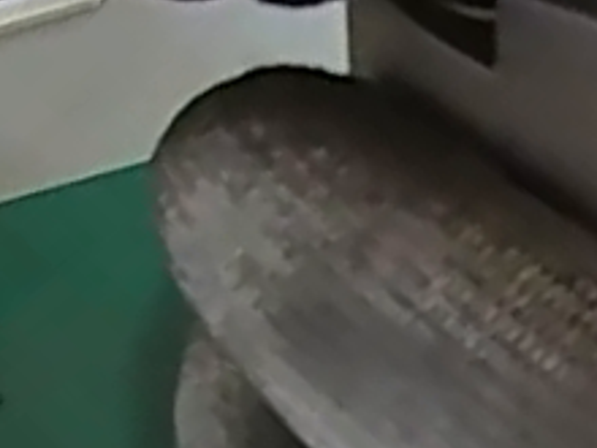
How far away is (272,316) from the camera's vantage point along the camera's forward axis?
0.097 meters

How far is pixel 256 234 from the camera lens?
9.9 centimetres

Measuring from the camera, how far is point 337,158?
0.322 ft

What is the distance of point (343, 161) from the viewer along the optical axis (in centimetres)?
9.8

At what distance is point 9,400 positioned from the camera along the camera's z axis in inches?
18.24

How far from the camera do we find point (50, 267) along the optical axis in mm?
529

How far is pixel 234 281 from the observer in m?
0.100

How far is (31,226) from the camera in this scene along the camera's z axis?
550 mm

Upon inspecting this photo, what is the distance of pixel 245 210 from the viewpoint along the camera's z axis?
0.329 ft
